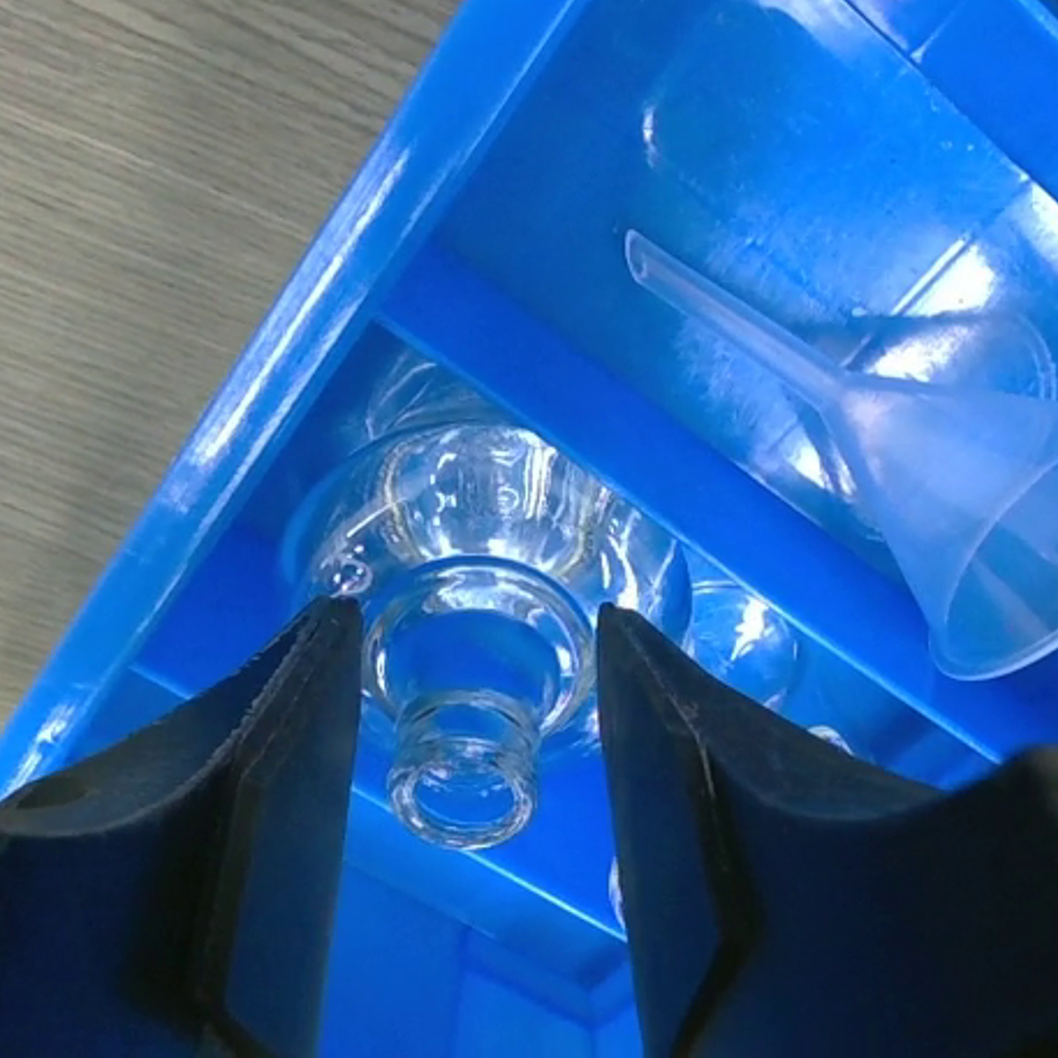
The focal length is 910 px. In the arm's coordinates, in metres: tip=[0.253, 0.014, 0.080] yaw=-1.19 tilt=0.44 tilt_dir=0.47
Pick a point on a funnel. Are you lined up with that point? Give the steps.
Funnel: pixel (1022, 512)
Where the gripper would land: (477, 618)
Gap right in the picture ≈ 0.100 m
Gap up in the picture ≈ 0.007 m
Picture right, in the arm's axes = (cos(yaw), sin(yaw)) = (cos(-1.19), sin(-1.19)) = (0.372, -0.928)
Picture up, in the arm's axes = (-sin(yaw), cos(yaw)) = (0.928, 0.372)
Move = gap right · picture right + gap up · picture up = 0.100 · (0.372, -0.928) + 0.007 · (0.928, 0.372) = (0.044, -0.090) m
Target = tip + move = (0.253, 0.014) + (0.044, -0.090) = (0.297, -0.076) m
Distance to move = √(0.044² + (-0.090)²) = 0.100 m
Lined up (within 0.02 m)? 0.100 ≥ 0.02, so no
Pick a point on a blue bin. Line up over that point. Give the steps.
Blue bin: pixel (862, 133)
Where the gripper would land: (477, 618)
Gap right in the picture ≈ 0.071 m
Gap up in the picture ≈ 0.072 m
Picture right, in the arm's axes = (cos(yaw), sin(yaw)) = (cos(-1.19), sin(-1.19)) = (0.372, -0.928)
Picture up, in the arm's axes = (-sin(yaw), cos(yaw)) = (0.928, 0.372)
Move = gap right · picture right + gap up · picture up = 0.071 · (0.372, -0.928) + 0.072 · (0.928, 0.372) = (0.093, -0.039) m
Target = tip + move = (0.253, 0.014) + (0.093, -0.039) = (0.346, -0.025) m
Distance to move = √(0.093² + (-0.039)²) = 0.101 m
Lined up to begin with (within 0.02 m)? 0.101 ≥ 0.02, so no
